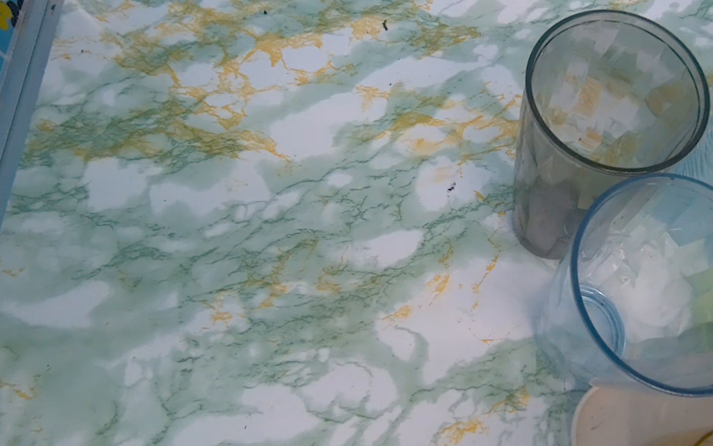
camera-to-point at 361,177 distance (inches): 13.4
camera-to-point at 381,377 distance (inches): 11.1
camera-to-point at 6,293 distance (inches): 14.1
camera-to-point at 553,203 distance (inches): 8.1
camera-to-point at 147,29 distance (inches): 16.9
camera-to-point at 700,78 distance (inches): 6.5
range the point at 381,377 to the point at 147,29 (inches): 13.3
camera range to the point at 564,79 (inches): 8.0
